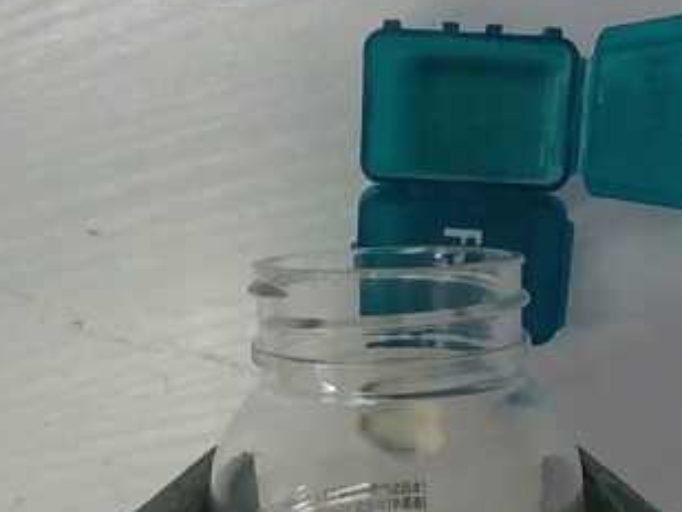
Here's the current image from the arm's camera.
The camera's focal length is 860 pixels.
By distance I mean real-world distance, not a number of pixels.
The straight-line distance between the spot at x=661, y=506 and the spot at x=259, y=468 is 0.118 m.
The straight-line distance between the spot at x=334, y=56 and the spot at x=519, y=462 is 0.104 m.
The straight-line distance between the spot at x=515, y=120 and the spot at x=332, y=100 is 0.041 m.
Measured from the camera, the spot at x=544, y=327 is 0.158 m away.
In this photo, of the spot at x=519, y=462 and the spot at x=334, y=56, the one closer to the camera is the spot at x=519, y=462.
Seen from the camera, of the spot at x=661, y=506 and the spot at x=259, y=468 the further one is the spot at x=661, y=506.
